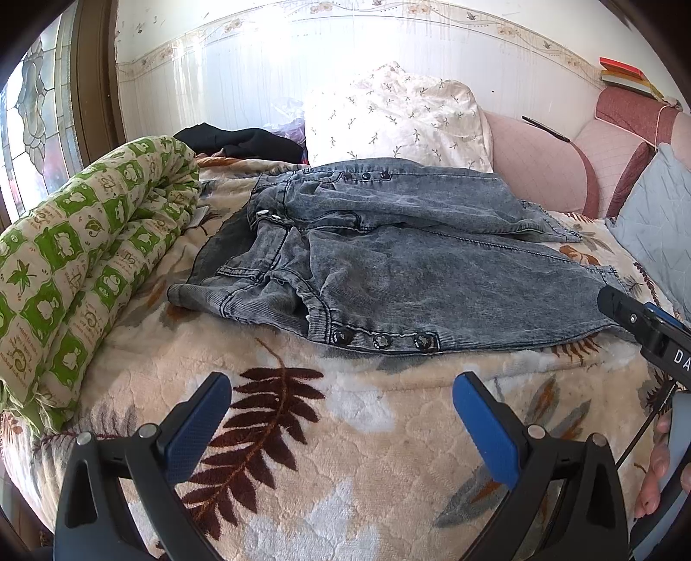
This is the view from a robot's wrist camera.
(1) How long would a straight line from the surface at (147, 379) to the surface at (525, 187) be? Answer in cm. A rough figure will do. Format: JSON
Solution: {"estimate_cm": 75}
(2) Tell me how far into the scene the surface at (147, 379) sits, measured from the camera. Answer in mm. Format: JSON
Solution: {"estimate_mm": 145}
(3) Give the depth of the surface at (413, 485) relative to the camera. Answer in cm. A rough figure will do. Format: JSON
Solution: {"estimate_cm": 11}
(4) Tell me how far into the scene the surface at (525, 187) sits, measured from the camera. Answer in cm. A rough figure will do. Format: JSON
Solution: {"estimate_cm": 49}
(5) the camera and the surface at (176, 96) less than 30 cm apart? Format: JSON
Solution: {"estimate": false}
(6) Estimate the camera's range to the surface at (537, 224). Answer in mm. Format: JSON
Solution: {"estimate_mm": 326}
